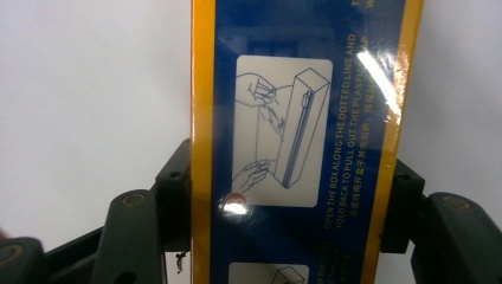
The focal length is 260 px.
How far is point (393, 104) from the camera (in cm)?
6.2
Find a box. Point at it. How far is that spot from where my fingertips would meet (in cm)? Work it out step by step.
Where the fingertips would meet: pixel (270, 156), depth ≈ 11.2 cm
Box: pixel (304, 136), depth ≈ 6.5 cm
Ahead = object depth - fingertip depth = 6.5 - 11.2 = -4.7 cm
Right of the fingertips ≈ 0.5 cm
Down from the fingertips ≈ -0.8 cm
Distance = √(ahead² + right² + down²) = √((-4.7)² + 0.5² + (-0.8)²) = 4.8 cm
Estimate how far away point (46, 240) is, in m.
0.15
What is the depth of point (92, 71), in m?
0.12
